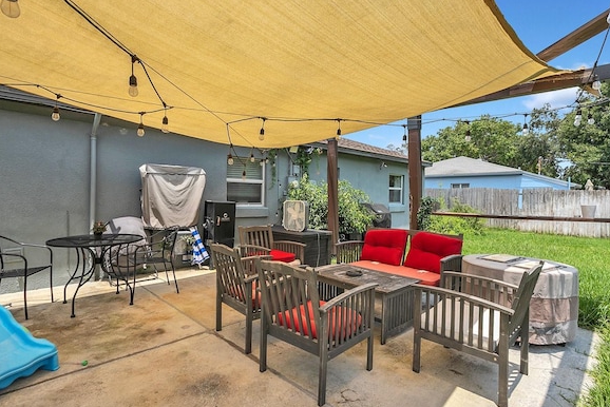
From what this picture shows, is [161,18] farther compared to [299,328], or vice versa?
[299,328]

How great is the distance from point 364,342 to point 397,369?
1.96 feet

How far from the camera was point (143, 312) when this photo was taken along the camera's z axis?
4086 millimetres

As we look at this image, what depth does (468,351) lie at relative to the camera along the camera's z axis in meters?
2.54

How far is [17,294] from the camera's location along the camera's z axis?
469 cm

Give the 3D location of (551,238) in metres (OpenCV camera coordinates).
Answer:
(7.28, 1.04, 9.81)

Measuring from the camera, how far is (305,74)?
283 cm

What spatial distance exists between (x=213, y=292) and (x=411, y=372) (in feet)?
10.2

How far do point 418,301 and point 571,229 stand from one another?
35.5 ft

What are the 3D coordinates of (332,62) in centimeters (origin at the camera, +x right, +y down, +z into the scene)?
(22, -111, 258)

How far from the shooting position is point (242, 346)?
3.28 m

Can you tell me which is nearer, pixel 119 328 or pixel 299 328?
pixel 299 328

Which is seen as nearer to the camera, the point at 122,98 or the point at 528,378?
the point at 528,378

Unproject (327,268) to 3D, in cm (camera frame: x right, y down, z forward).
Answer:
(27, 76, 391)

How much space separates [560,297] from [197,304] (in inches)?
161

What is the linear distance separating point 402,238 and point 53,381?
4026mm

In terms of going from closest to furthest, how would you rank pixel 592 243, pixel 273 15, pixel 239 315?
1. pixel 273 15
2. pixel 239 315
3. pixel 592 243

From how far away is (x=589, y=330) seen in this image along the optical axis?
12.2ft

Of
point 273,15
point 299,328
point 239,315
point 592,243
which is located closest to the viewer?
point 273,15

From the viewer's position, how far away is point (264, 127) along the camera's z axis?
15.8 feet

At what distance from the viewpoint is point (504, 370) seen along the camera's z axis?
7.73 feet

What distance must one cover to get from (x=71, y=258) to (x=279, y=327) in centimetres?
442

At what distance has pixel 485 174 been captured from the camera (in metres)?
16.6
